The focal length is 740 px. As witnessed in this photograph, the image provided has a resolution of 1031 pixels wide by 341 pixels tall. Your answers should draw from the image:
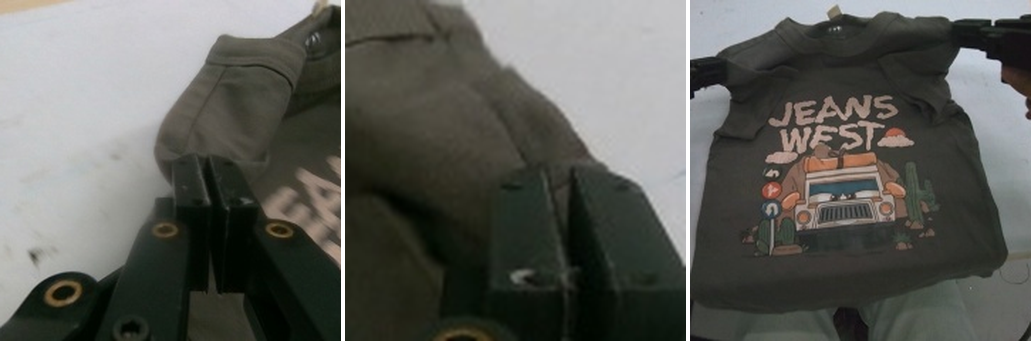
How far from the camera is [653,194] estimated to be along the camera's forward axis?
0.225 m

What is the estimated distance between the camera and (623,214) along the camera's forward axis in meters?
0.095

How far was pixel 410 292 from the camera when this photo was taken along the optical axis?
0.665 feet

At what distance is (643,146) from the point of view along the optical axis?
23.9 centimetres

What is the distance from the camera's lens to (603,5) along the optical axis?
0.968 ft

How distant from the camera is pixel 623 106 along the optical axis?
0.253 metres

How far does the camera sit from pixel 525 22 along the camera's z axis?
0.294m

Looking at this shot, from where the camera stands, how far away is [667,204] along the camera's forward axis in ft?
0.727

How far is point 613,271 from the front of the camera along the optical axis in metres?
0.081
